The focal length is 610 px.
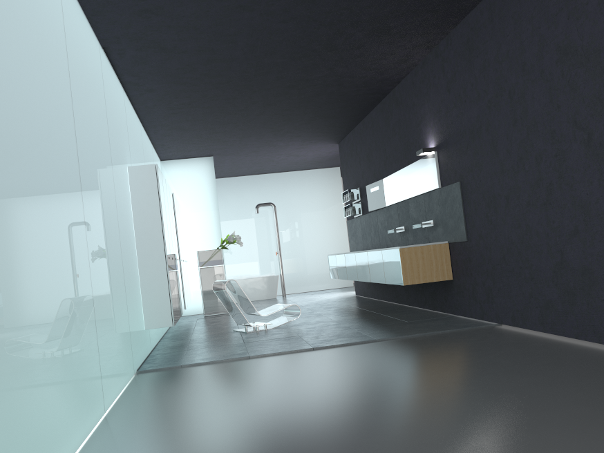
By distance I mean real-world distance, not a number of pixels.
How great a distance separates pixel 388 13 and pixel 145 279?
4.55 meters

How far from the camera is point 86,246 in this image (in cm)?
500

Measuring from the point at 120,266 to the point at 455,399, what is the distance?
3972mm

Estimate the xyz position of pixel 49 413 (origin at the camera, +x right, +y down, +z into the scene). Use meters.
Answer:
(-1.44, 1.07, 3.44)

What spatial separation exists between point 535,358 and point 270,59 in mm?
5129

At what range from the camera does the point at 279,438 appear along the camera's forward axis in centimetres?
378

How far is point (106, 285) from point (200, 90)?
455 cm

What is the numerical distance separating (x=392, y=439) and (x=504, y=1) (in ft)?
16.7

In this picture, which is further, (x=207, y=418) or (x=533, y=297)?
(x=533, y=297)

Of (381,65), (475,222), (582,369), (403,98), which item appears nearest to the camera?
(582,369)

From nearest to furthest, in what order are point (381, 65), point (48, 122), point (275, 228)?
point (48, 122) < point (381, 65) < point (275, 228)

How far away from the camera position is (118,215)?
6.95m

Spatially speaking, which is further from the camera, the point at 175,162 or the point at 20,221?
the point at 175,162

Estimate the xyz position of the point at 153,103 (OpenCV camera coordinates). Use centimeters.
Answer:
(-236, -196, 974)

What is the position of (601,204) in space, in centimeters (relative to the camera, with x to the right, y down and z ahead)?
(259, -19, 536)

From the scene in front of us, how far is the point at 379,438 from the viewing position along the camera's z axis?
358 cm

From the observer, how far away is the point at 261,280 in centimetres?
1750

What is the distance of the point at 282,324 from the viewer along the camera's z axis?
985cm

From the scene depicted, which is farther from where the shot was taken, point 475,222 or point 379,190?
point 379,190

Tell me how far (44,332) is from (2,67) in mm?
1505

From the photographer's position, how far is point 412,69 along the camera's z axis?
9.59m

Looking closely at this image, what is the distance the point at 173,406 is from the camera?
5.01m

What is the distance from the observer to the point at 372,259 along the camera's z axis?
33.7ft
